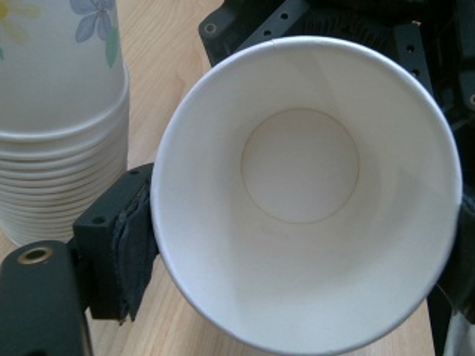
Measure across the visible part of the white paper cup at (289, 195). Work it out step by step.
True size ≈ 7.2 cm
Endpoints: (152, 195), (459, 195)
Size in the image = 459 − 152 = 307 px
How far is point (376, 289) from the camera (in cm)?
8.3
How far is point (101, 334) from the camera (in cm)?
17.3
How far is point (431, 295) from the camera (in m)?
0.281
